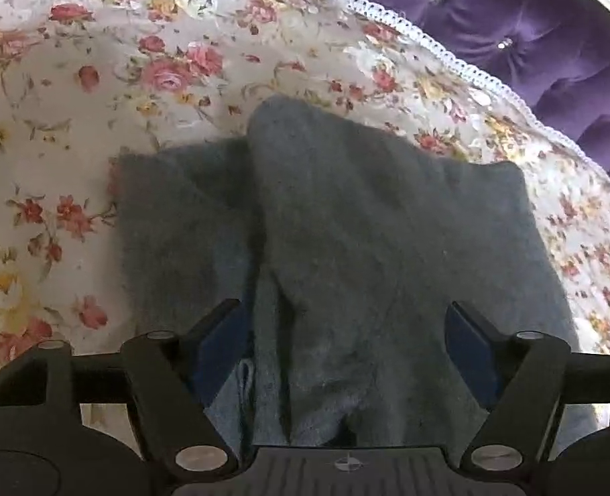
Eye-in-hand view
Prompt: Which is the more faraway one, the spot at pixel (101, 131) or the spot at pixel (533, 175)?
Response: the spot at pixel (533, 175)

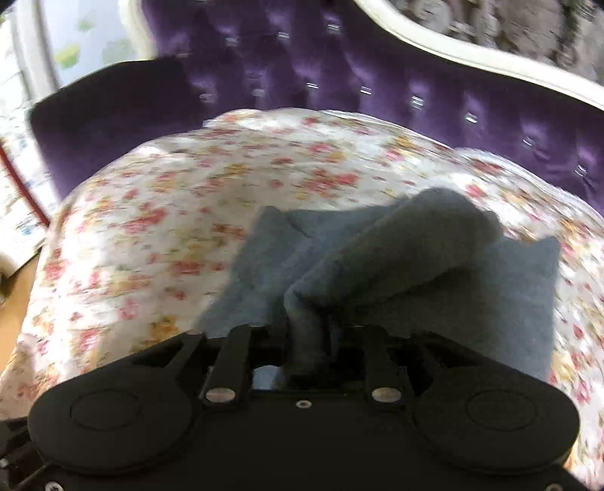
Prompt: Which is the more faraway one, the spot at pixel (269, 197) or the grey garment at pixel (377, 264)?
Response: the spot at pixel (269, 197)

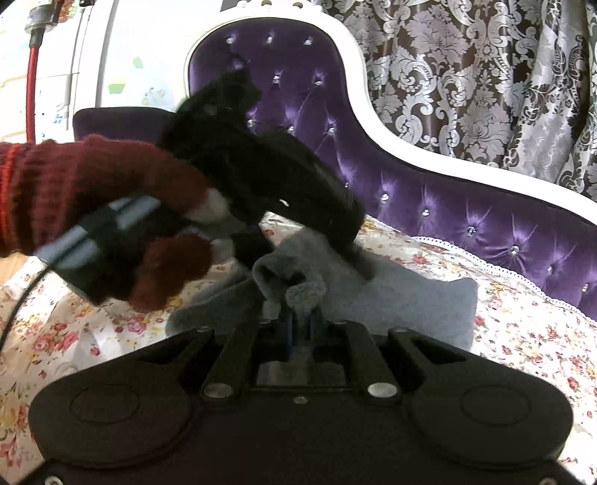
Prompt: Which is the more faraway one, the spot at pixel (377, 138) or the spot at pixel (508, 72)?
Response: the spot at pixel (377, 138)

